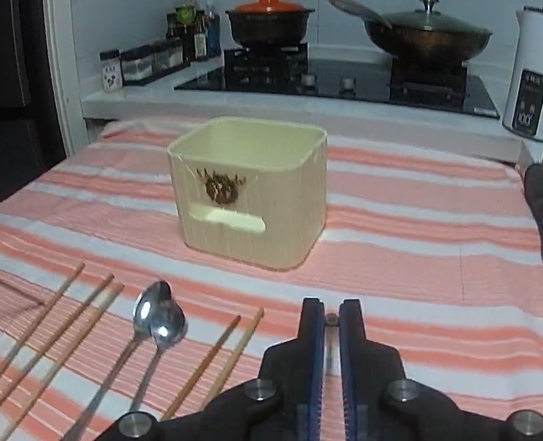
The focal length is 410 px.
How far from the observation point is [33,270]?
465 millimetres

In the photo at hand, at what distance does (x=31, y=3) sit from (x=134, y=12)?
0.35 metres

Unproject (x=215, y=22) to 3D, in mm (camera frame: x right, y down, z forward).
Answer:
(-212, -672, 1260)

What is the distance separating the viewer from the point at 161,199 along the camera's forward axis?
0.60 m

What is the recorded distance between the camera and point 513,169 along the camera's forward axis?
25.05 inches

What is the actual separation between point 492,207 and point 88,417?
1.842 ft

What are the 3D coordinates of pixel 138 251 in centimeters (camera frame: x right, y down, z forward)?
(-16.9, 4.0, 49.1)

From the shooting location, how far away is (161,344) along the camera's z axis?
0.36 metres

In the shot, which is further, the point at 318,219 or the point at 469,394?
the point at 318,219

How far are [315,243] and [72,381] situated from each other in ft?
1.05

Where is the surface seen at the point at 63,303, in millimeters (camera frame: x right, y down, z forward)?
(-242, 96, 415)

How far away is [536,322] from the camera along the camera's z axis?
0.34 meters

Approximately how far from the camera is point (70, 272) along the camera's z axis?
0.46 metres

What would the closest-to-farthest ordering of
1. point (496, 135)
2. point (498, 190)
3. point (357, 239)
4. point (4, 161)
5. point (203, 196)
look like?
point (203, 196), point (357, 239), point (498, 190), point (496, 135), point (4, 161)

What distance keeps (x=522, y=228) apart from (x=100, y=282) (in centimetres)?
54.3

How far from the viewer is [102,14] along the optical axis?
3.066 ft

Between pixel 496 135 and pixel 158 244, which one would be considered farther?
pixel 496 135

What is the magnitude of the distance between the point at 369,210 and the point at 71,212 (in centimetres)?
44.8

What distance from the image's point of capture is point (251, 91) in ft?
2.89

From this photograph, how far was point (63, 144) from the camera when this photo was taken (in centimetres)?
97.0

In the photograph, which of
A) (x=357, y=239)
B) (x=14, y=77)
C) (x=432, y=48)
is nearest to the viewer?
(x=357, y=239)

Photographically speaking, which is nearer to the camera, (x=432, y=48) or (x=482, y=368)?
(x=482, y=368)

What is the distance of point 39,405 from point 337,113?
26.35 inches
